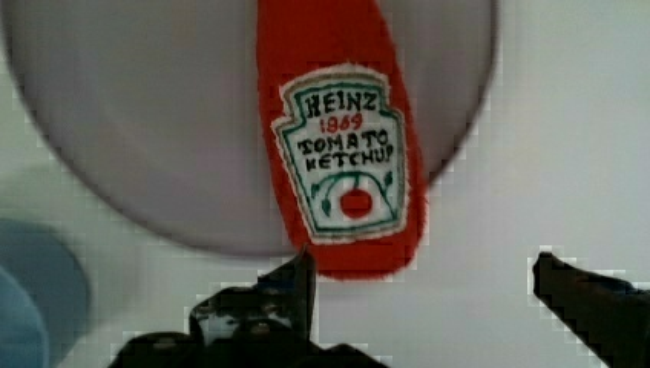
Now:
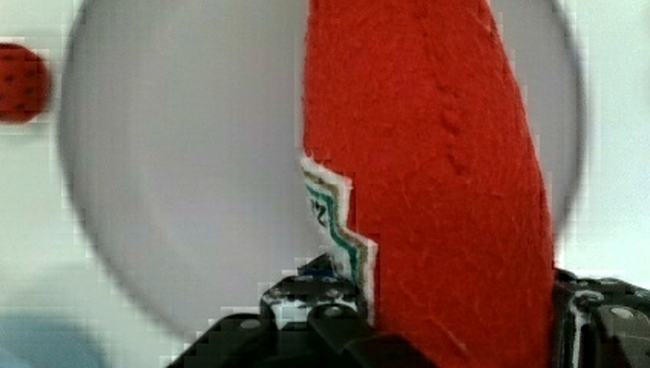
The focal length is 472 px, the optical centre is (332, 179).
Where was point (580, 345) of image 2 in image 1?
on the gripper
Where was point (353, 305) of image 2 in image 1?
on the gripper
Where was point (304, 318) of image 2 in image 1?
on the gripper
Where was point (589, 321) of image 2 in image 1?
on the gripper
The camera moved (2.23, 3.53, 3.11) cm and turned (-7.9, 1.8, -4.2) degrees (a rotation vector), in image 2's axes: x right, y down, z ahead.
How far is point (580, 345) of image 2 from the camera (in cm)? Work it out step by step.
In image 1: it moves with the camera, so can't triangulate
Depth by eye ≈ 12.5 cm
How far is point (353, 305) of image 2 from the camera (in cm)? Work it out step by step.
In image 1: it moves with the camera, so can't triangulate
Depth by eye ≈ 11.5 cm
